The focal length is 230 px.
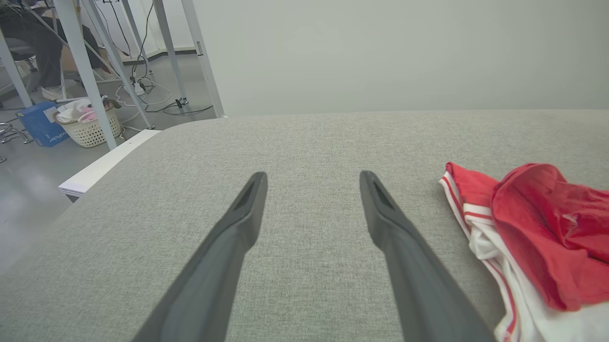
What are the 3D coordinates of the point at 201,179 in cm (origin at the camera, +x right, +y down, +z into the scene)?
(-13.0, 2.2, 29.0)

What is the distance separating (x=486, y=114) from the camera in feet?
1.284

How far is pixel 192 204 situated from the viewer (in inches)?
10.06

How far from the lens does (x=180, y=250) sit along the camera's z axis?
8.33 inches

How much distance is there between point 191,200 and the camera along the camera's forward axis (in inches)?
10.26

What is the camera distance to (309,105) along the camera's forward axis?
67.4 cm

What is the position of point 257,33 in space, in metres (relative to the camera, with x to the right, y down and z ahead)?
(-0.118, -0.322, 0.572)

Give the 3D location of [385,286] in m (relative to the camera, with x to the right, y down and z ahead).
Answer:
(0.061, 0.094, 0.172)

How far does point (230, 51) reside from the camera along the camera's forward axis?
60.8cm

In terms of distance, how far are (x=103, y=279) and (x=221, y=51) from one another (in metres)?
0.580

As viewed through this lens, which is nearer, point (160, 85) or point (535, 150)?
point (535, 150)

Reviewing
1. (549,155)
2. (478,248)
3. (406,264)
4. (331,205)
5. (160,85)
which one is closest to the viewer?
(406,264)

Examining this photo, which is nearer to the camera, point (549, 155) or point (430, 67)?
point (549, 155)

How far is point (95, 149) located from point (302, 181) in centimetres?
144.8

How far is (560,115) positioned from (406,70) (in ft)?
1.035

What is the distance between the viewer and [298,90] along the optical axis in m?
0.651

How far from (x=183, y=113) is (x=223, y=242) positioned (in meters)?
1.602

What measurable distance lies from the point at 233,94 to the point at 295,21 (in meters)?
0.268

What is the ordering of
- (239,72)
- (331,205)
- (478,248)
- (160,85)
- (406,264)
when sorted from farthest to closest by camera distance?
(160,85) → (239,72) → (331,205) → (478,248) → (406,264)

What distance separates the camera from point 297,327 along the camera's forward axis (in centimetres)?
15.8

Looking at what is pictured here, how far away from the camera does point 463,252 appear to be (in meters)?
0.186

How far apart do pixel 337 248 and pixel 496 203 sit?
0.435 feet
